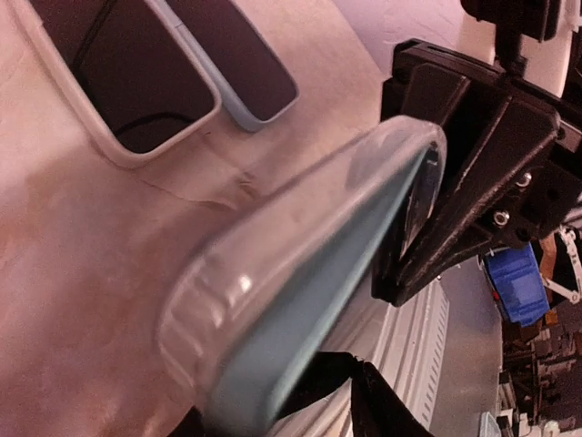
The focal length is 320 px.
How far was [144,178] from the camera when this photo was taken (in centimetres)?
13.0

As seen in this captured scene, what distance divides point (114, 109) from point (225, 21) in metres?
0.120

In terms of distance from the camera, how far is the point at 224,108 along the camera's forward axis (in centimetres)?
18.0

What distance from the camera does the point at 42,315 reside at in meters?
0.082

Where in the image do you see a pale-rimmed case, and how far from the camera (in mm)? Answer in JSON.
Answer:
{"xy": [128, 82], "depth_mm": 124}

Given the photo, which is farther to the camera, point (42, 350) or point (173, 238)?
point (173, 238)

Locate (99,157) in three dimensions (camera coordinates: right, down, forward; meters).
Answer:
(-0.080, -0.025, 0.116)

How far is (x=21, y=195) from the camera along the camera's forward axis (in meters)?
0.087

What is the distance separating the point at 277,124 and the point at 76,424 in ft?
0.677

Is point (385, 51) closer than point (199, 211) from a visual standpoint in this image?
No

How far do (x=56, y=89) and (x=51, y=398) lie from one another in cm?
12.2

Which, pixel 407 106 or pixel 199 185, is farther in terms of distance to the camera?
pixel 199 185

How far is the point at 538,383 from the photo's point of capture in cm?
269.1

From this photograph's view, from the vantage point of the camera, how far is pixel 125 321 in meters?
0.105

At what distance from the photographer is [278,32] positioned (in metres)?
0.269

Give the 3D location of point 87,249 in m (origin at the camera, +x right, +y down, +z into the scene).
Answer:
(-0.076, 0.011, 0.103)

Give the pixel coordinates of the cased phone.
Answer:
(300, 283)

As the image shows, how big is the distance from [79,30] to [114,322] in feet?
0.423

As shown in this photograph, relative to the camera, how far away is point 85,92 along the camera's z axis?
10.6 cm
